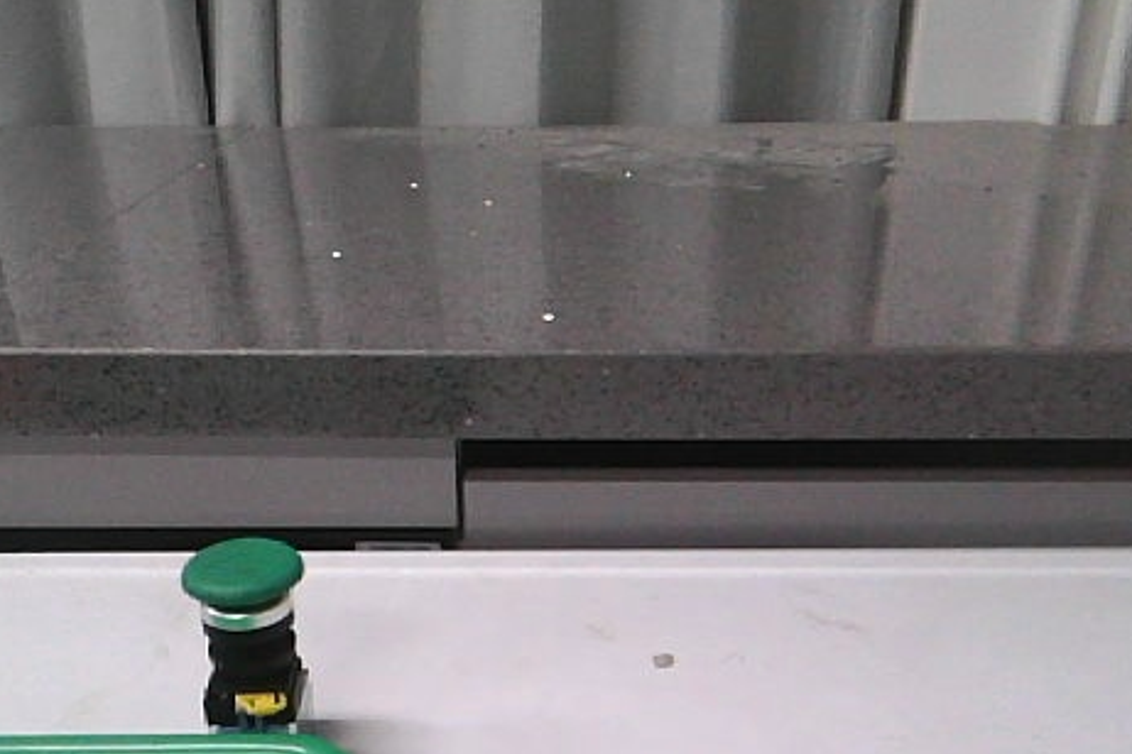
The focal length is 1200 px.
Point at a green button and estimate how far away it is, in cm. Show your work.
Location: (246, 571)
Endpoints: (182, 575), (302, 575)
Apparent size = 302 − 182 = 120 px
Physical size ≈ 3.7 cm
Depth = focal length × physical size / apparent size = 1200 × 3.7 / 120 = 37.0 cm
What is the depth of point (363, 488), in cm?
55.4
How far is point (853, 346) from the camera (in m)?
0.51
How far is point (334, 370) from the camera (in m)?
0.51
